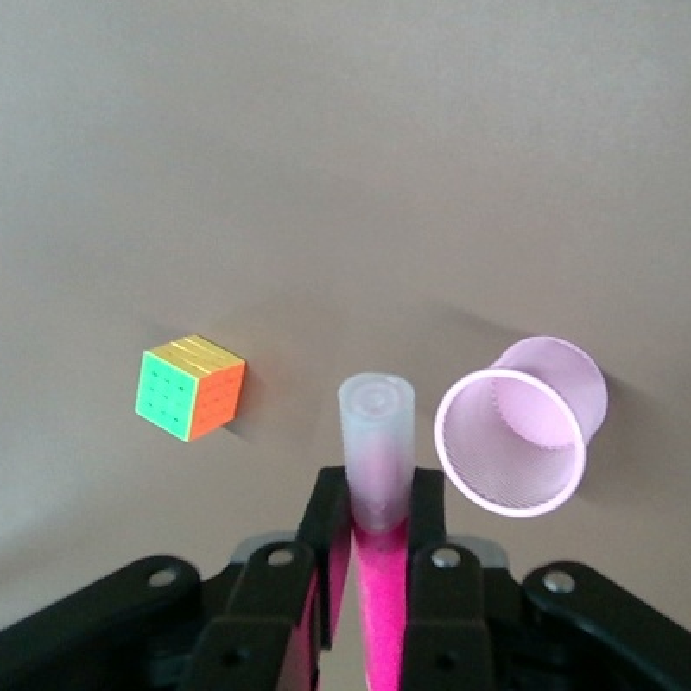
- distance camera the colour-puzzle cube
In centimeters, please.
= 53.4
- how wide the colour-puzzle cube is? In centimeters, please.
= 8.4
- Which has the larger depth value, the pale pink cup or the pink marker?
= pale pink cup
